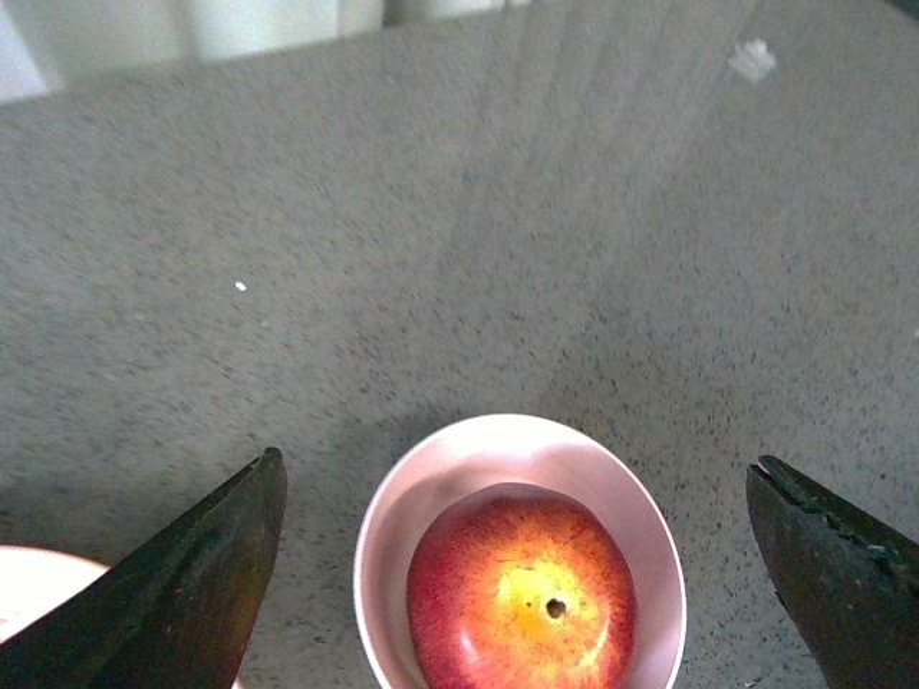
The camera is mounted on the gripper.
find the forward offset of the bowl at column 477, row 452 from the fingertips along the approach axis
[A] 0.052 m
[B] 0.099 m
[B]
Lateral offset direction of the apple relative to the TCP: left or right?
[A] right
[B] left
[A]
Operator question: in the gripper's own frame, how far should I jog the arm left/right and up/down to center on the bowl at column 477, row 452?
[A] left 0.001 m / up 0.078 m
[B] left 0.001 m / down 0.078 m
[B]
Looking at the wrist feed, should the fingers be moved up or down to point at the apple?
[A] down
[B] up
[A]
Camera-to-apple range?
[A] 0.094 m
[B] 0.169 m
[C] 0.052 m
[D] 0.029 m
[B]
